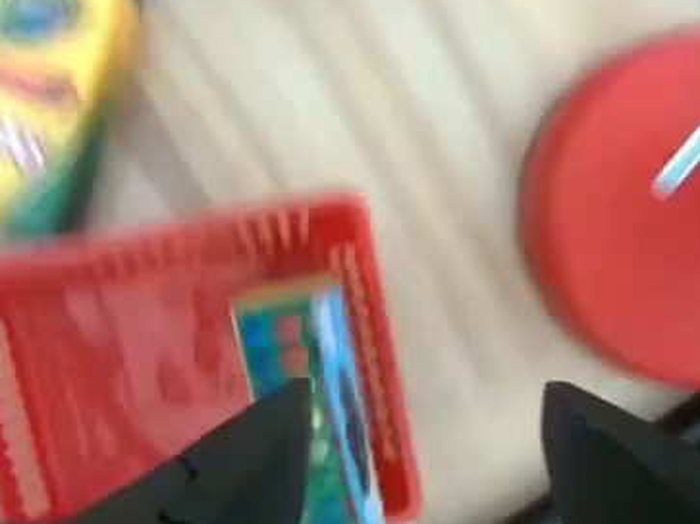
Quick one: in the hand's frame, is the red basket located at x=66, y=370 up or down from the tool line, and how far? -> down: 5.8 centimeters
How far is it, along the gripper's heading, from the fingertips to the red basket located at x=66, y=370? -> ~12.4 centimeters
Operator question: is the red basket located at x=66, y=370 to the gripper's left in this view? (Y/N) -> Y
